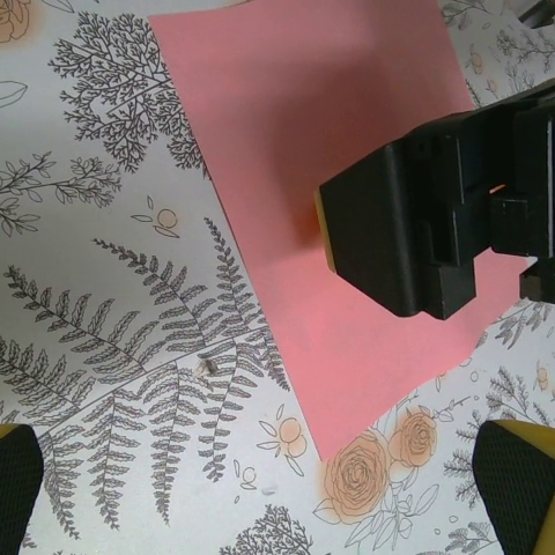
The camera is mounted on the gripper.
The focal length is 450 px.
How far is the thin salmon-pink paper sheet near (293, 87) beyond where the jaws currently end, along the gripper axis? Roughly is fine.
15 centimetres
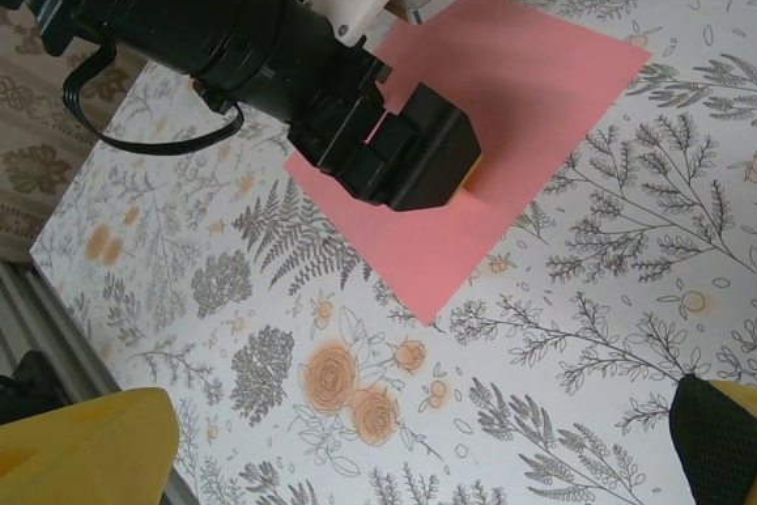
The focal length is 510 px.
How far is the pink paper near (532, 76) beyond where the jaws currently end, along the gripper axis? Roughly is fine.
25 centimetres
